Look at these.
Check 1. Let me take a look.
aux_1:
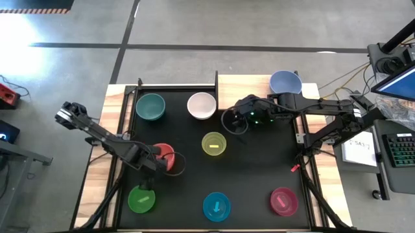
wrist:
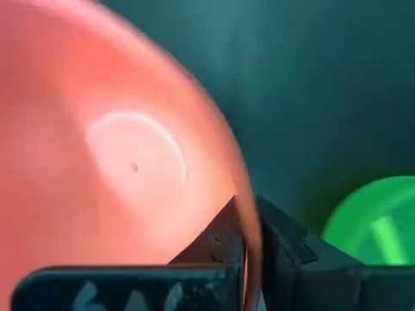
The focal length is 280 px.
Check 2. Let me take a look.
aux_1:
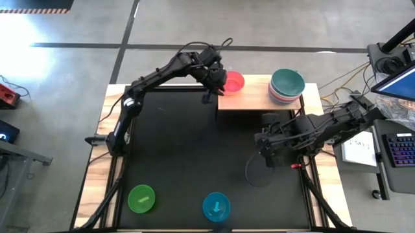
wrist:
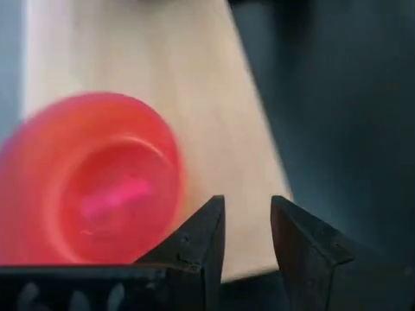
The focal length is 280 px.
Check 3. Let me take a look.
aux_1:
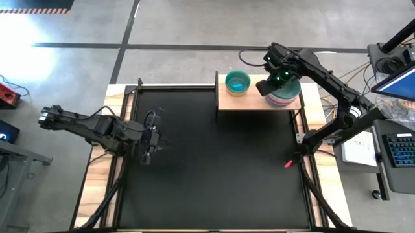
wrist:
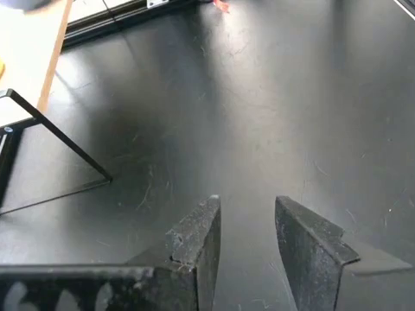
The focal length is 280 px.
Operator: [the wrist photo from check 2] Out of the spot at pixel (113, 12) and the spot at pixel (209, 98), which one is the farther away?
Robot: the spot at pixel (113, 12)
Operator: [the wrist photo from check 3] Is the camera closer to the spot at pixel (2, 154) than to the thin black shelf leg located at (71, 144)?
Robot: no
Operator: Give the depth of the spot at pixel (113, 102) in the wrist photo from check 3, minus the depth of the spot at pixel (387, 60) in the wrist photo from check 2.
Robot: 29.4 cm
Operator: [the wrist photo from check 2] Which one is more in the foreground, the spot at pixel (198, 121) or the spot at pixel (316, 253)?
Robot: the spot at pixel (316, 253)
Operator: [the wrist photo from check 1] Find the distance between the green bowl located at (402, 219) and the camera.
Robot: around 17.8 cm
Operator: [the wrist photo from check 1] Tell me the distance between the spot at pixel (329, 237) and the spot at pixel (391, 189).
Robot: around 4.9 cm
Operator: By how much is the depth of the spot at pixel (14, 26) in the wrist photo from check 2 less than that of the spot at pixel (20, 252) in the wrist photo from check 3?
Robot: 9.2 cm
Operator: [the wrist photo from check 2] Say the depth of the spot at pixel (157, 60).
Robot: around 24.6 cm
